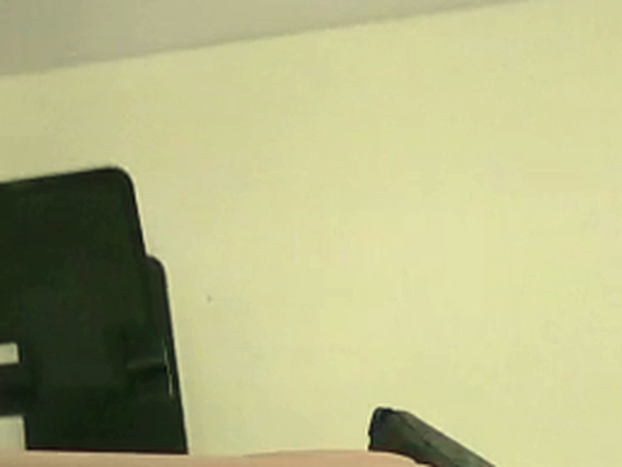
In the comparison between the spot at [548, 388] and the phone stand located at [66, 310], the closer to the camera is the phone stand located at [66, 310].
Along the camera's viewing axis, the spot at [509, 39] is 48.6 cm out.
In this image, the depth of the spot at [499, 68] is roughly 48.0 cm.
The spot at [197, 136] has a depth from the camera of 46.1 cm.
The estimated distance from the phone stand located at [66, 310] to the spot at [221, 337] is 10.1 cm.
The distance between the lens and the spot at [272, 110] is 46.8 cm.
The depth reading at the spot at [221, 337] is 42.3 cm.
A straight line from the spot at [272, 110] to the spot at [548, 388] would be 17.9 cm long.
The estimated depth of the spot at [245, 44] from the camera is 48.1 cm.
